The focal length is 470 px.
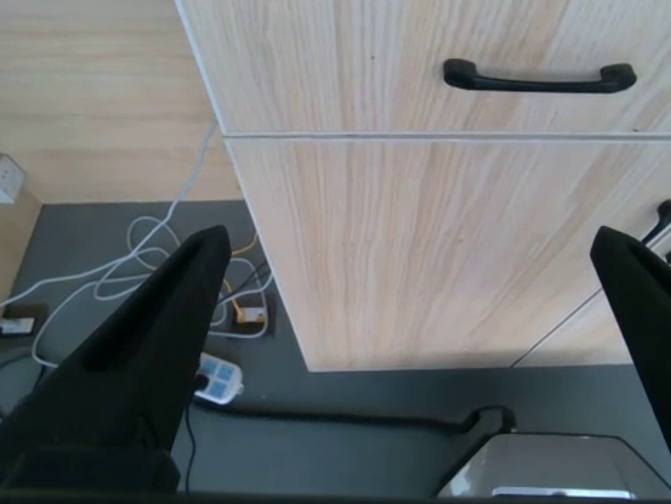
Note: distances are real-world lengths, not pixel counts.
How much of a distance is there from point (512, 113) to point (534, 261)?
0.265 meters

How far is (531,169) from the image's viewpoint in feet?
1.345

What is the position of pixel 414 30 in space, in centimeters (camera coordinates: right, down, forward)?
(4.9, -13.5, 29.4)

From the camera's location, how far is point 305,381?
1.029m

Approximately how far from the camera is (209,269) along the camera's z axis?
122mm

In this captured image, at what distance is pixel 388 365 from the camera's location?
3.165ft

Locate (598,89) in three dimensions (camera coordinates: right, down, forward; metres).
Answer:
(0.177, -0.109, 0.309)

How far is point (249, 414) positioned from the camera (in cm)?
100.5

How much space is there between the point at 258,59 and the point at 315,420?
825mm

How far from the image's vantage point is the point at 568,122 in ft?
1.176

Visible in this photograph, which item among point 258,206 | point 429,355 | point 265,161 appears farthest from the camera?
point 429,355

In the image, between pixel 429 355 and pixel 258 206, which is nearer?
pixel 258 206

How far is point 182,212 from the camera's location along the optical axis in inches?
47.19

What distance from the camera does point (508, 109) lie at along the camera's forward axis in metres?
0.349

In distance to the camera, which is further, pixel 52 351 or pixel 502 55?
pixel 52 351

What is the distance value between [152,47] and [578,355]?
0.977 meters

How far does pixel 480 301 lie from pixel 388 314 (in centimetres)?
13.5
